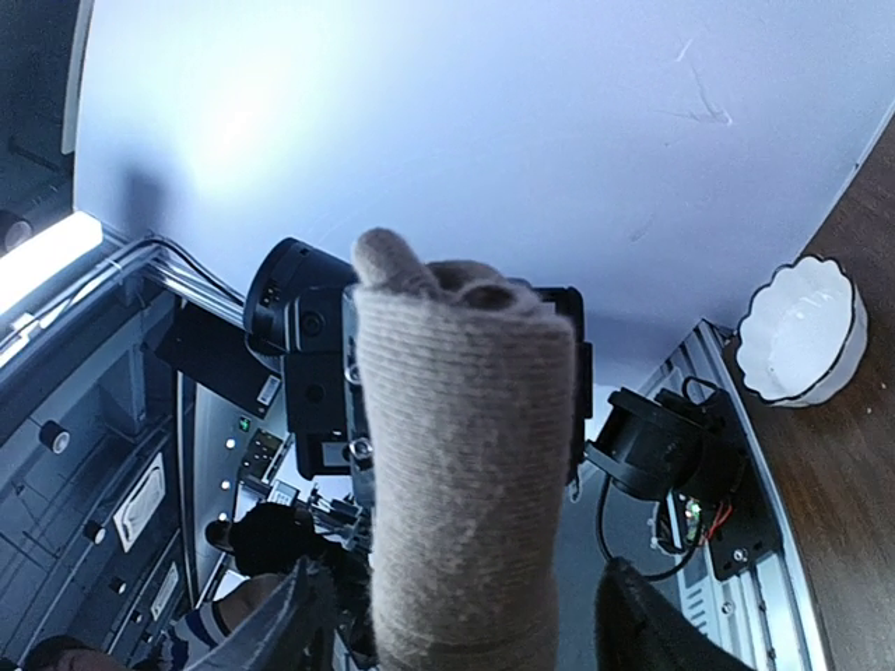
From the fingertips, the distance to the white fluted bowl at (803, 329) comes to 39.4 centimetres.
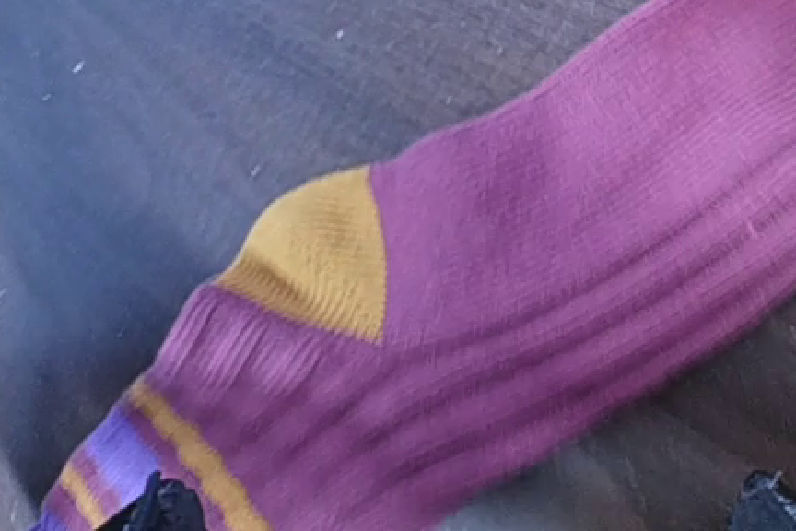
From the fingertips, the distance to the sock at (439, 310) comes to 5.1 centimetres.
